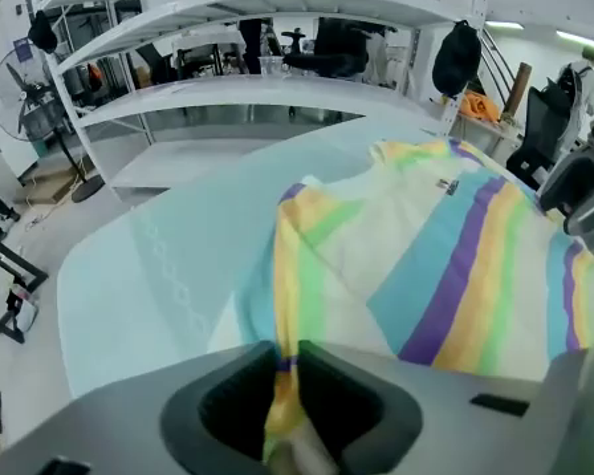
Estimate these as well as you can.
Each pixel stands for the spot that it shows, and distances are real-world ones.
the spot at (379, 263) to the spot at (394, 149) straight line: 19.0 cm
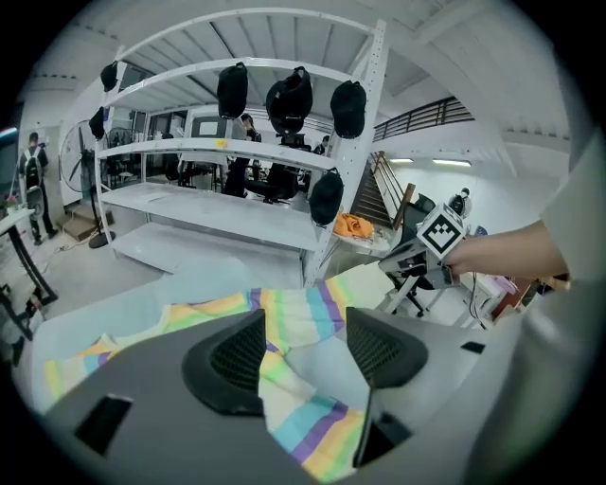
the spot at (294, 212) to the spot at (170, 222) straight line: 140.3 cm
